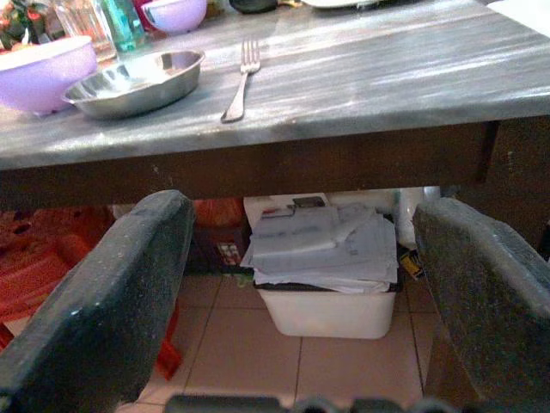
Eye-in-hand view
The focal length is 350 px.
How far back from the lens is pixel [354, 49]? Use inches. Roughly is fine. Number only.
16

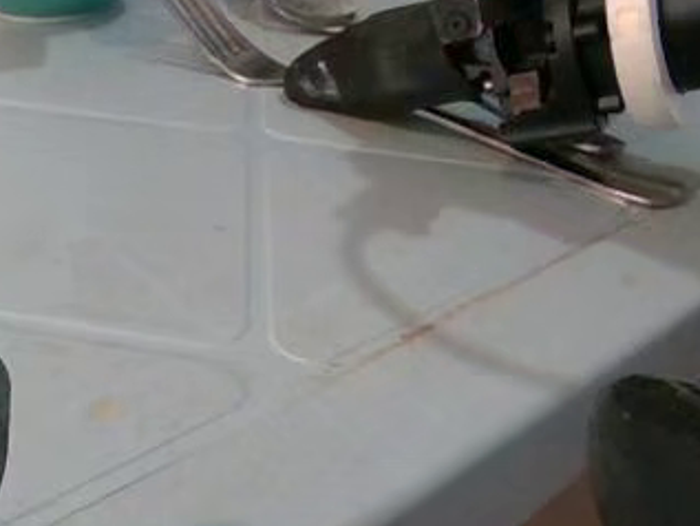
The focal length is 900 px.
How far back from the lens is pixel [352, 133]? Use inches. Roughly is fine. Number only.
12

